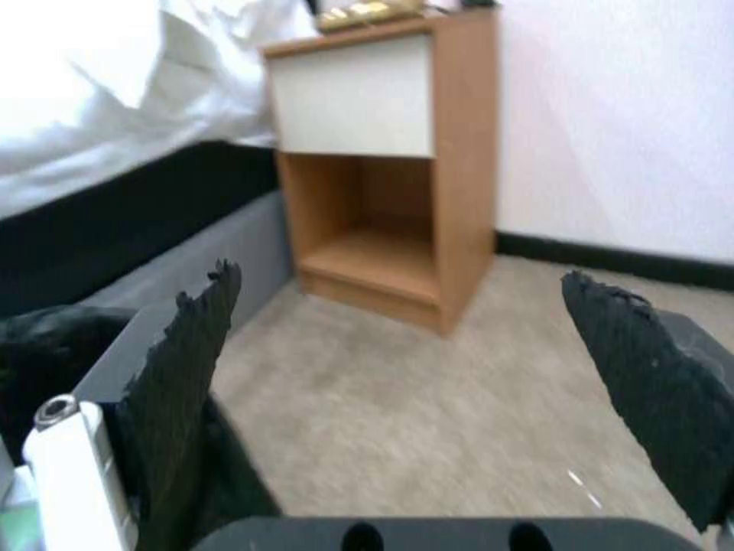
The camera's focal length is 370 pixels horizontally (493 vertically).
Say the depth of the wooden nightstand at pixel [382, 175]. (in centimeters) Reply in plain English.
The wooden nightstand at pixel [382, 175] is at a depth of 107.7 cm.
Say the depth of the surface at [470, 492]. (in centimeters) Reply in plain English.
The surface at [470, 492] is at a depth of 49.4 cm.
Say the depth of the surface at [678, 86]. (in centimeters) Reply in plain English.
The surface at [678, 86] is at a depth of 66.8 cm.
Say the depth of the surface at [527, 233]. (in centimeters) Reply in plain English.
The surface at [527, 233] is at a depth of 91.6 cm.
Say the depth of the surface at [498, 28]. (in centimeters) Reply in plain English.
The surface at [498, 28] is at a depth of 78.7 cm.
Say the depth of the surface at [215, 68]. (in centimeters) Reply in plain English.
The surface at [215, 68] is at a depth of 65.9 cm.
